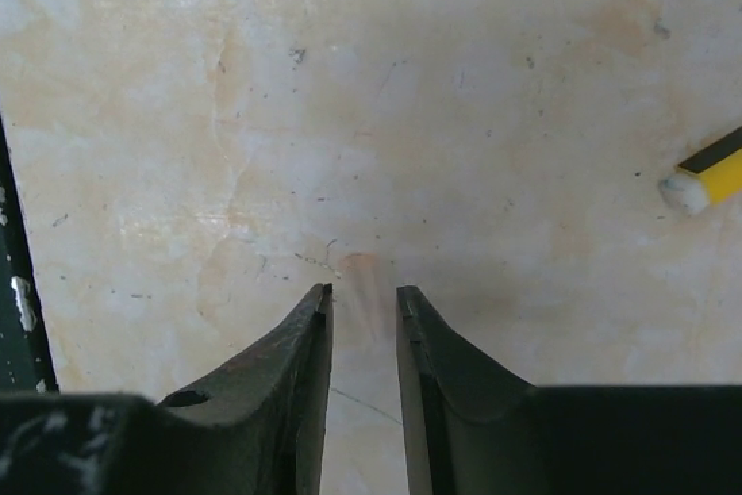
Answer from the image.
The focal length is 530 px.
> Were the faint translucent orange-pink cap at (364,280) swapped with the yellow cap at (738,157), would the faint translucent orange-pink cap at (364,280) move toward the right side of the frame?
Yes
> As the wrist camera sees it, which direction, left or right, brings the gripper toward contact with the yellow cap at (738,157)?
Right
